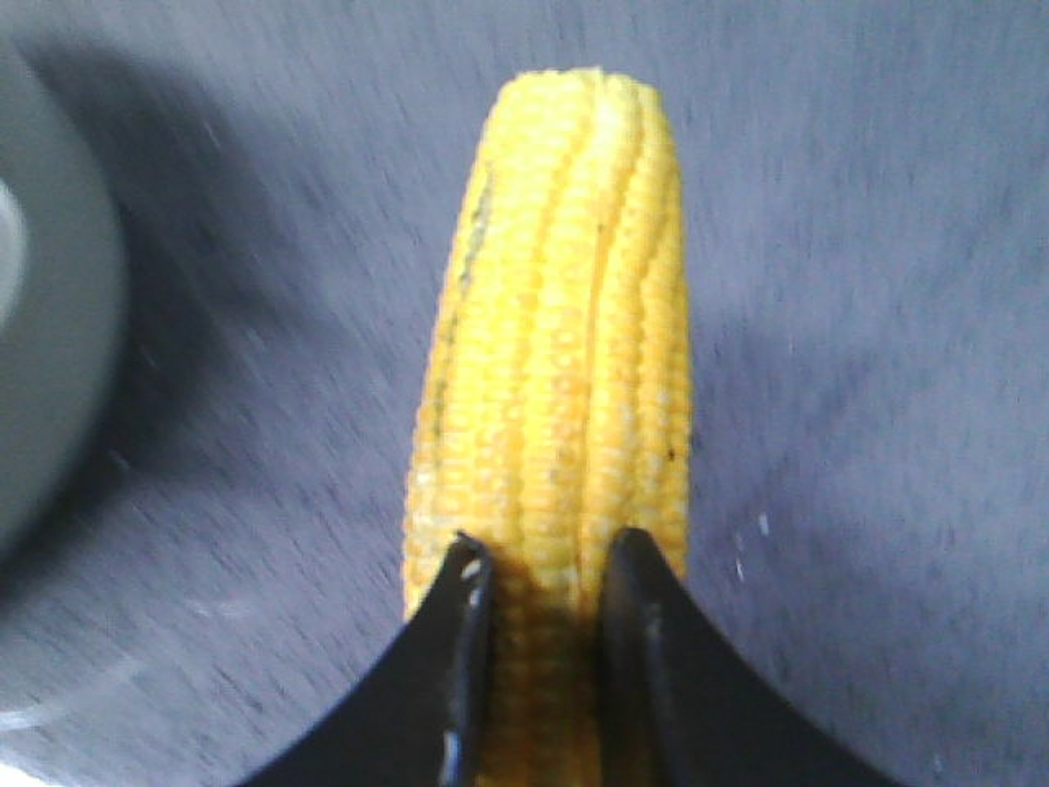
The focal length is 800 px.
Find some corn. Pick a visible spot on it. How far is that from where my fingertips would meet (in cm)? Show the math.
Where the fingertips would meet: pixel (535, 594), depth ~ 11.7 cm
Corn: pixel (554, 413), depth ~ 11.1 cm
Ahead = object depth - fingertip depth = 11.1 - 11.7 = -0.6 cm
Right of the fingertips ~ 0.3 cm
Down from the fingertips ~ -2.7 cm
Distance = sqrt(ahead**2 + right**2 + down**2) = sqrt((-0.6)**2 + 0.3**2 + (-2.7)**2) = 2.8 cm
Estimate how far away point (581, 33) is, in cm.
36.8
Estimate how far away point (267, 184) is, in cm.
33.4
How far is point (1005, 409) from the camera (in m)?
0.295
